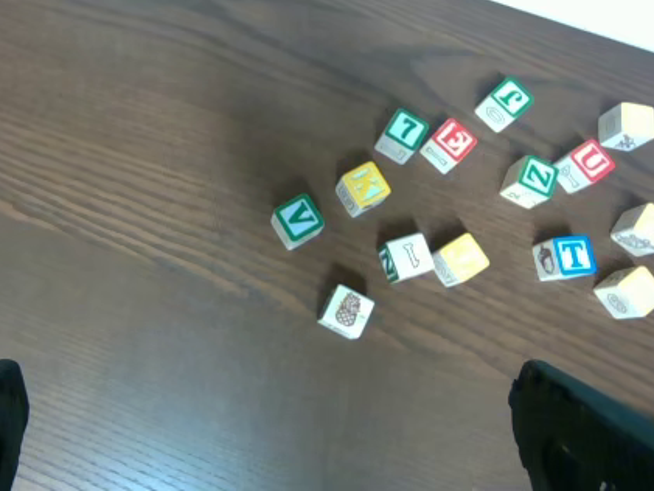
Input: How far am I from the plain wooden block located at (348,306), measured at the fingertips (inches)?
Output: roughly 11.3 in
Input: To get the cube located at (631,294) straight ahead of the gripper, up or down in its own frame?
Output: down
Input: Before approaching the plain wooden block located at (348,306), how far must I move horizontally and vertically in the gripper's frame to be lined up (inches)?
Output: 2.4 in to the right; 6.1 in down
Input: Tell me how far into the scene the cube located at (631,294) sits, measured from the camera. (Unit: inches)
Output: roughly 15.4 in
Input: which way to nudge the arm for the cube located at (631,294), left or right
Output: right
